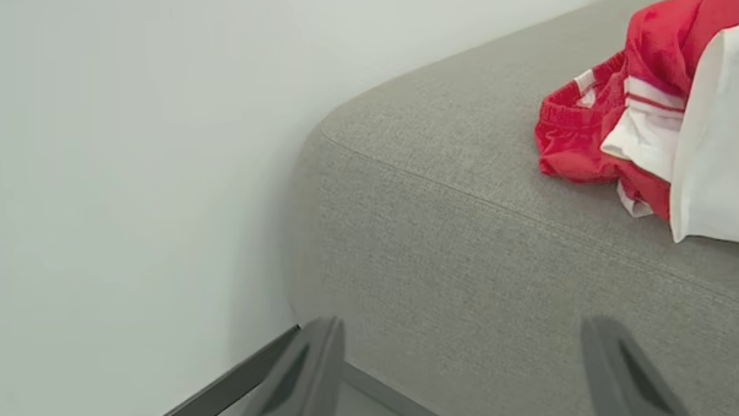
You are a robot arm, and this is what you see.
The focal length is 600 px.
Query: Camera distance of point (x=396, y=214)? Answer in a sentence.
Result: That's 48.0 cm.
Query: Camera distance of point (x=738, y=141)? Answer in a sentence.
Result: That's 31.0 cm.
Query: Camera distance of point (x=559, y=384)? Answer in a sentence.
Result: That's 41.4 cm.
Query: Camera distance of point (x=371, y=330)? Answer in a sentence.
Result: That's 54.3 cm.
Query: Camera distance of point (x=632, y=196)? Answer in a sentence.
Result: That's 37.8 cm.
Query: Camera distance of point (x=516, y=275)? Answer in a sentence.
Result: That's 41.7 cm.
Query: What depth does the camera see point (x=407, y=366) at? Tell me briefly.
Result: 52.8 cm, roughly.
